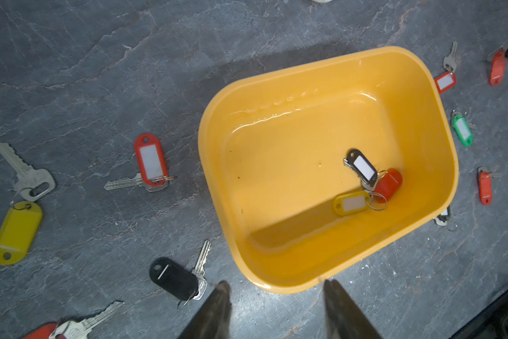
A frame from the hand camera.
### If the camera were pointing due north, would the red tag at pixel column 388, row 183 be west or east of the white label at pixel column 151, row 160?
east

### Which object has less sideways clearance from the picture's left border, the black-tagged key at pixel column 174, row 278 or the black tag at pixel column 361, row 168?
the black-tagged key

### To grab the white label at pixel column 151, row 160, should the gripper move toward the left or right side of the image?
left

### Would a line sliding down from the top of the photo reach the white label at pixel column 151, row 160 before the black-tagged key at pixel column 174, row 278?
yes

### If the black tag at pixel column 361, row 168 were packed so it is in the same image column as the black-tagged key at pixel column 174, row 278, would that mean pushing it right?
no

### In pixel coordinates with the origin at the top-left and y increasing downward, which has the smaller y value: the black-tagged key at pixel column 174, row 278 or the white label at pixel column 151, row 160?
the white label

